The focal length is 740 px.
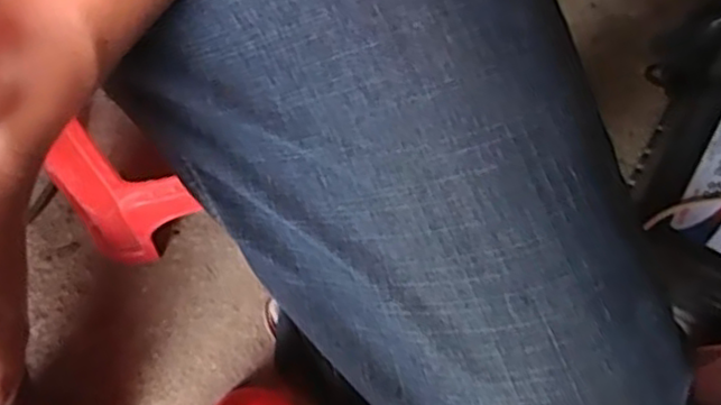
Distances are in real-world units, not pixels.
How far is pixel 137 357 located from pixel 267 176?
1.703ft

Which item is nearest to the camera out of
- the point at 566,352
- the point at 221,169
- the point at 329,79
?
the point at 566,352

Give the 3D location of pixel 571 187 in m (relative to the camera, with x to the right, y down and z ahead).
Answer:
(0.074, -0.005, 0.257)

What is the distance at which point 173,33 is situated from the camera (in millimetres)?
302

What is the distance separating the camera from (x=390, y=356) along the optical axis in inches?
10.66

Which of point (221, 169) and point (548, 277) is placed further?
point (221, 169)

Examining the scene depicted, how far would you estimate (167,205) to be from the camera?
69.3 centimetres

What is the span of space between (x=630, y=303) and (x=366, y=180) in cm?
10.2

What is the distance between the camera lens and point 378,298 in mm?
266

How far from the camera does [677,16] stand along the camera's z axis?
0.811 m

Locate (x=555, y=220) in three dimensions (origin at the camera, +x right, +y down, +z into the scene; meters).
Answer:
(0.067, 0.006, 0.252)

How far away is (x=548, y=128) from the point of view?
0.261m

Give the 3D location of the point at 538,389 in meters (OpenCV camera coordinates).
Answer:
(0.059, 0.062, 0.245)

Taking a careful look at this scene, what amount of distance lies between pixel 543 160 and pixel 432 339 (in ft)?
0.238

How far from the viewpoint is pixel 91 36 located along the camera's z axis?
25.1cm

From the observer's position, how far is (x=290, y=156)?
29.0 centimetres

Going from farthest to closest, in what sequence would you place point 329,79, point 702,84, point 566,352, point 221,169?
point 702,84, point 221,169, point 329,79, point 566,352

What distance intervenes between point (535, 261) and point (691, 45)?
0.542 metres

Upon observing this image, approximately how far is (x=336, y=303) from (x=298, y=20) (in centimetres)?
10.8

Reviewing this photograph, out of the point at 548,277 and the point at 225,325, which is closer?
the point at 548,277

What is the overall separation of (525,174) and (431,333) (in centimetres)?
6.4

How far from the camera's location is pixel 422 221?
0.844ft

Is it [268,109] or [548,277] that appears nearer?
[548,277]
